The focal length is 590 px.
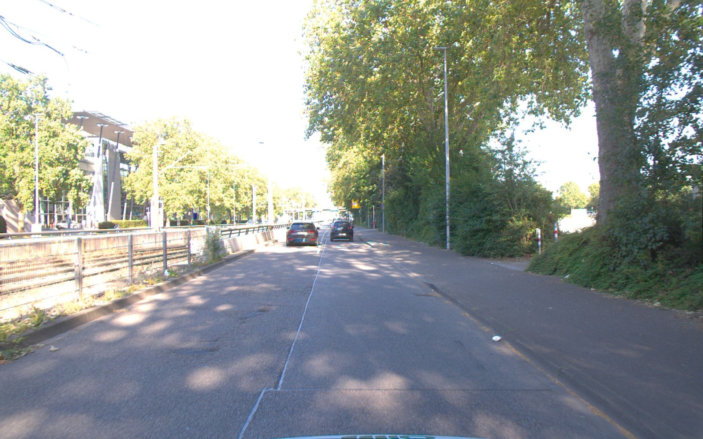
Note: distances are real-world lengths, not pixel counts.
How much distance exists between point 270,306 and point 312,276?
6.17m

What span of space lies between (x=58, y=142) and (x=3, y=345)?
62010 millimetres

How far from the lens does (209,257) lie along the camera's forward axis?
1952 cm

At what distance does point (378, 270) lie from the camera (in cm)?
1915

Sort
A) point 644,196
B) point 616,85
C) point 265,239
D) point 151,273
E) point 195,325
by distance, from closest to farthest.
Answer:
point 195,325 < point 644,196 < point 616,85 < point 151,273 < point 265,239

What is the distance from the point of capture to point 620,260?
1067 centimetres

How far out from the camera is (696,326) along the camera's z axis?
7.56m

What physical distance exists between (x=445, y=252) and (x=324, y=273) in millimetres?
8714

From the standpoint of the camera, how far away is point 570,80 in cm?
1929

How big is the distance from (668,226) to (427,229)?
23.2 m

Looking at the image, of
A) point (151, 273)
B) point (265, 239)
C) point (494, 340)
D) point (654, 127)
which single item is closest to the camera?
point (494, 340)

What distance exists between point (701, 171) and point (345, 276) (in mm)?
9392

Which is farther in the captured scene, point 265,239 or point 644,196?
point 265,239

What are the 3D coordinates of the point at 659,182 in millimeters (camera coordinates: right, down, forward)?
(5360, -576, 10492)

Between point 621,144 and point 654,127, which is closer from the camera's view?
point 654,127

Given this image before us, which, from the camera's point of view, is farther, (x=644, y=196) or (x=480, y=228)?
(x=480, y=228)

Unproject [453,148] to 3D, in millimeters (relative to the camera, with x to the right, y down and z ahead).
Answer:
(4804, -3200, 29523)

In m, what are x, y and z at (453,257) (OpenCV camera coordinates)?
(3.69, 1.51, 22.67)

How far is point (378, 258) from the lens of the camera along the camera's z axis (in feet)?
80.3

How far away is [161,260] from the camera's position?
14580mm

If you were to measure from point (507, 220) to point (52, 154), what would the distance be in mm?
51903

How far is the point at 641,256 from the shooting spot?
33.5 feet

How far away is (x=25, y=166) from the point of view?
62.1 metres
